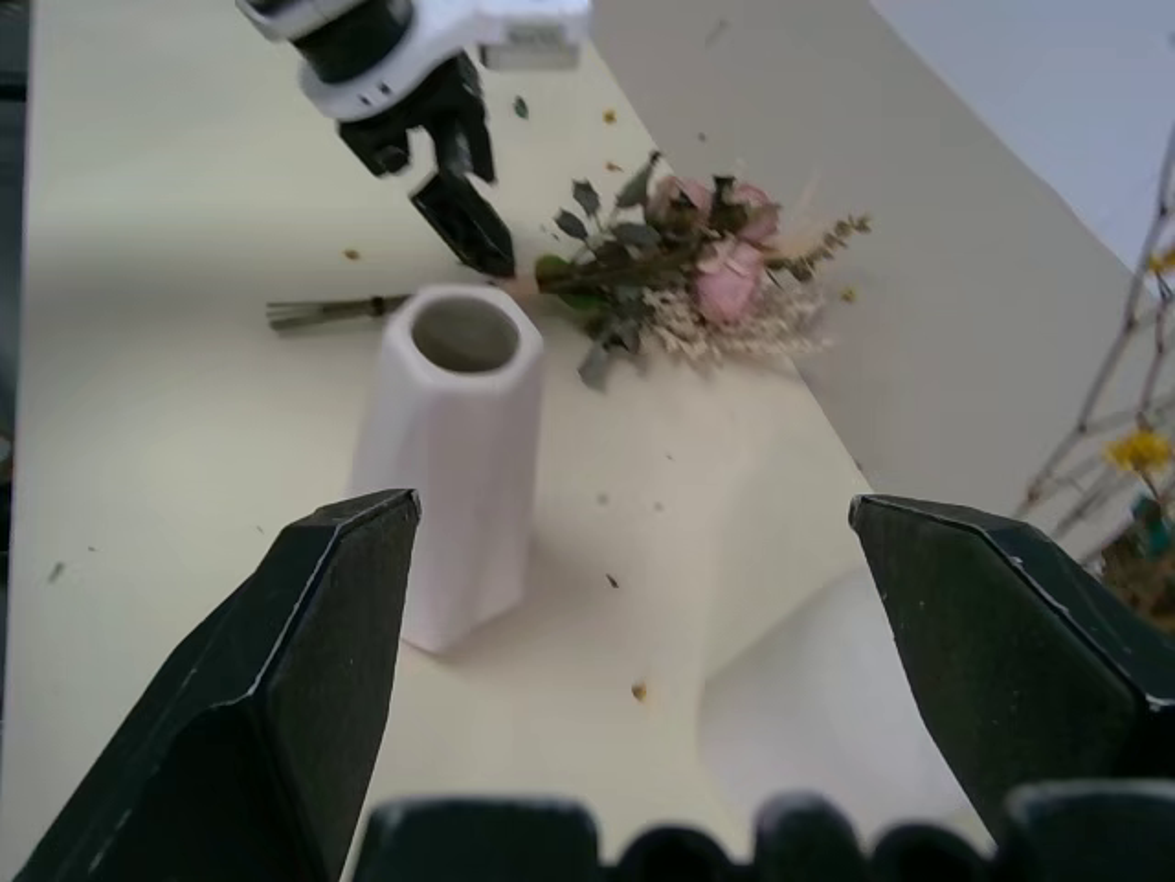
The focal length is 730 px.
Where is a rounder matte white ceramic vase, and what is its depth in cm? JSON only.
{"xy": [450, 427], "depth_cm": 20.8}
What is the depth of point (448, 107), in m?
0.327
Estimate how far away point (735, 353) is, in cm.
48.0
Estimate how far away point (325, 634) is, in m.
0.068
